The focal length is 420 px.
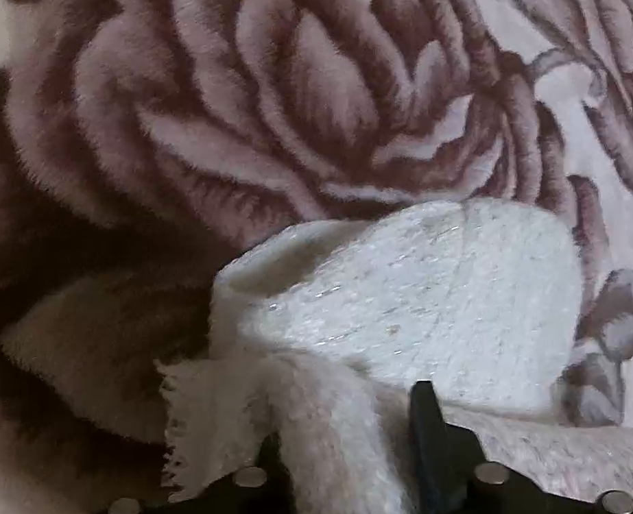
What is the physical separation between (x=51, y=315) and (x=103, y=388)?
4.0 centimetres

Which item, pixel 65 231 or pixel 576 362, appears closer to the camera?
pixel 65 231

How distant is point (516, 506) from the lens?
0.215 ft

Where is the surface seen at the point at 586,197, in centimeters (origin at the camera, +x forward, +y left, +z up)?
(31.9, -24.8, 6.0)

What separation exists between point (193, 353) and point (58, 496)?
4.09 inches

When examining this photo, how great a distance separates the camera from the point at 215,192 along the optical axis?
0.182 meters

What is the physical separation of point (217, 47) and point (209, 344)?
0.141 meters

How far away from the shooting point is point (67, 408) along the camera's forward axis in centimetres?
15.1

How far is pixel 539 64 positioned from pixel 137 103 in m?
0.316

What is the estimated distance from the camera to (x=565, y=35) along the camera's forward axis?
31.9cm

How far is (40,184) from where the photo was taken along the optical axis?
148 mm

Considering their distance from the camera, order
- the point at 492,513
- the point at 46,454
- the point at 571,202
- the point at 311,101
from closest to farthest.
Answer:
the point at 492,513, the point at 46,454, the point at 311,101, the point at 571,202

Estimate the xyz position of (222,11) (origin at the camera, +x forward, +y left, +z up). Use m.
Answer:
(0.180, 0.051, 0.126)

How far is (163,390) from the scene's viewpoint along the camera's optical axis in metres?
0.164

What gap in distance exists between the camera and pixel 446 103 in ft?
0.799

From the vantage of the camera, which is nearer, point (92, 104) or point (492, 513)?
point (492, 513)

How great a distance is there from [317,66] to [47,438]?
0.745 ft

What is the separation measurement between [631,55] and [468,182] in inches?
16.51

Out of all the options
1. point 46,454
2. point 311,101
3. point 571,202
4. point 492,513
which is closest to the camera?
point 492,513

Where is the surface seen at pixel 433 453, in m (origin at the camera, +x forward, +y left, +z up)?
(0.090, -0.028, -0.048)

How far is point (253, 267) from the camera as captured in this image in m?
0.182

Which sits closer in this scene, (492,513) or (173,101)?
(492,513)

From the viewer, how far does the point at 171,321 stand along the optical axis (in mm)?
174
